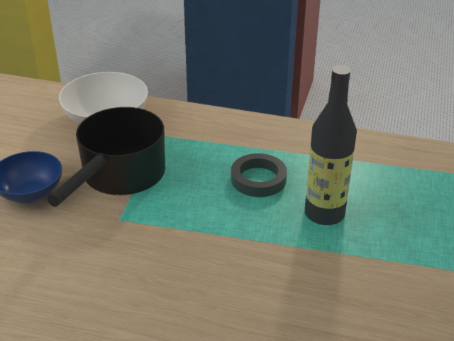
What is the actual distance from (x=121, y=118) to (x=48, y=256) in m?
0.350

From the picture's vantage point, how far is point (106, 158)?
1277 millimetres

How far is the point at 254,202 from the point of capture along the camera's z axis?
1315 millimetres

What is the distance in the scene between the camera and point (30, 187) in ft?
4.401

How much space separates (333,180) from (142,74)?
8.120 feet

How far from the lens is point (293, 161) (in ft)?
4.652

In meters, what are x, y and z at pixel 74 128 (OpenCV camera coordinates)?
(-0.334, -0.093, 1.513)

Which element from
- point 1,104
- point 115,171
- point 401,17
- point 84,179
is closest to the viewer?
point 84,179

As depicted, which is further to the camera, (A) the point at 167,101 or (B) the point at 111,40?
(B) the point at 111,40

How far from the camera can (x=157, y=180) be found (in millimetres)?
1360

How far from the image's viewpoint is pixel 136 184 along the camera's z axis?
1322 millimetres

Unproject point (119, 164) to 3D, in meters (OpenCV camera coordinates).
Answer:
(-0.200, -0.011, 1.283)

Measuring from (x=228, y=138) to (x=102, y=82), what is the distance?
33.3cm

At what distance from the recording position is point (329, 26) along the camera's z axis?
399.3cm

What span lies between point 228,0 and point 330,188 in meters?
1.539

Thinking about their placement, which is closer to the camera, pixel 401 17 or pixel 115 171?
pixel 115 171

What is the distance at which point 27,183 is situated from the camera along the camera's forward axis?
1.352 meters
